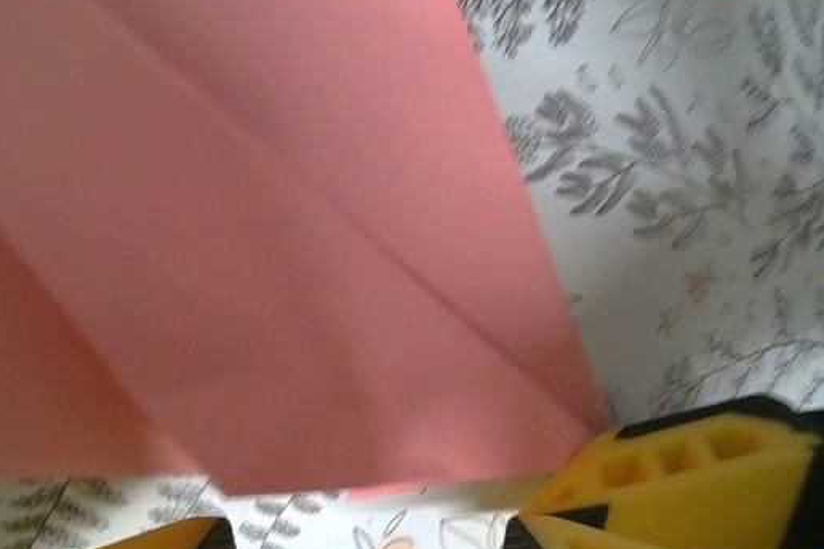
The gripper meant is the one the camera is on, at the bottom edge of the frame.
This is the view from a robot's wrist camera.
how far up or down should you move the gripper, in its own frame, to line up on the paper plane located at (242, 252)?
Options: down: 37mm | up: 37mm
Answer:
up: 37mm
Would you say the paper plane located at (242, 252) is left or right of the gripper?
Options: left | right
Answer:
left
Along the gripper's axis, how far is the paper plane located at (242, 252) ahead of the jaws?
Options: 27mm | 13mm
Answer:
27mm
